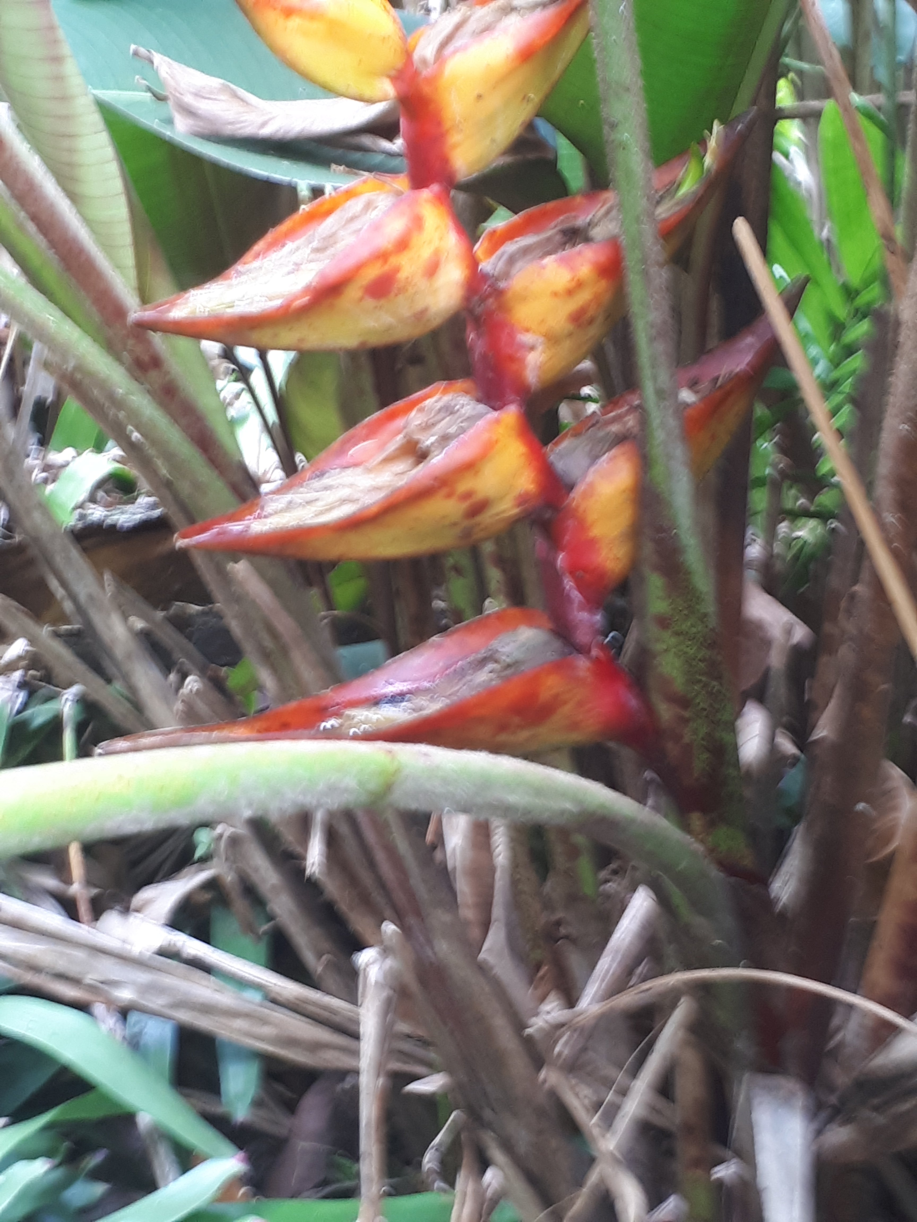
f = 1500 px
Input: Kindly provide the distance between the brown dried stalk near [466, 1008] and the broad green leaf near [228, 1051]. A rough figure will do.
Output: 0.12 m.
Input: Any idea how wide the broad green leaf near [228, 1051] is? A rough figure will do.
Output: 0.02 m.
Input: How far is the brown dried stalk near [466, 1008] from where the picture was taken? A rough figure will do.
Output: 0.46 m.
